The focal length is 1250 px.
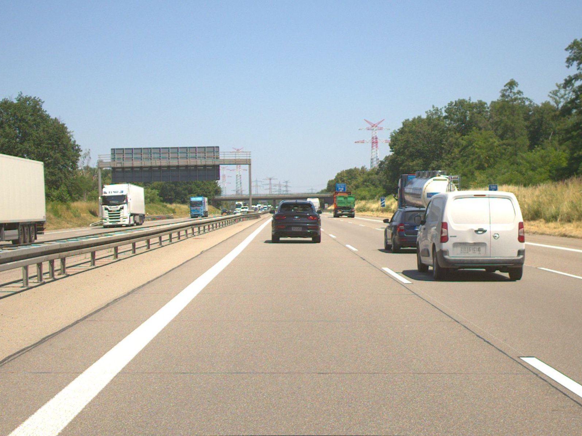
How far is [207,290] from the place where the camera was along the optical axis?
72.2ft

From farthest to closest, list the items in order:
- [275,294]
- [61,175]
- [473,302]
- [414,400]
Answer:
[61,175] → [275,294] → [473,302] → [414,400]

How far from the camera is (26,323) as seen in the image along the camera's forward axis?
15.7 m

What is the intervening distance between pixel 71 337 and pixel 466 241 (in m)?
10.9

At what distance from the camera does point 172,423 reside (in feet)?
28.5

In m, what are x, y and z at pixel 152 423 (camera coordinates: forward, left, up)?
(8.65, 0.96, -1.42)

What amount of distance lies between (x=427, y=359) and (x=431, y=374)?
1080mm

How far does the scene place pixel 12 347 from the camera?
43.1 feet

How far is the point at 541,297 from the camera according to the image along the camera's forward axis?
20332mm

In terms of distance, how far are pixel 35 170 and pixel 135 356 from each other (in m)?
45.2

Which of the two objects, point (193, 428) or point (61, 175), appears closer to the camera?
point (193, 428)

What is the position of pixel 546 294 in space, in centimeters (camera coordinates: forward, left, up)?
(2123, -435, -129)

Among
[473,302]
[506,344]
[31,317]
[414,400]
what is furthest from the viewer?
[473,302]

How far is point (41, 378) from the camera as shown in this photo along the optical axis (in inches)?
429

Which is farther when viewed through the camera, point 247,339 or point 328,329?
point 328,329

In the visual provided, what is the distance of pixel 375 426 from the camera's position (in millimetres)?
8535

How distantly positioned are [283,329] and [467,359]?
3.33 metres

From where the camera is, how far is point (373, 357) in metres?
12.3

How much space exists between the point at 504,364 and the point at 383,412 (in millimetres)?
3111

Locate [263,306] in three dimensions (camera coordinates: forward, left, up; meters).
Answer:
(18.48, 0.41, -1.30)

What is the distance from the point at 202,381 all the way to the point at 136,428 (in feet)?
7.21

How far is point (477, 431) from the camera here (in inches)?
334

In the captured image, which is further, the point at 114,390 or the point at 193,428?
the point at 114,390
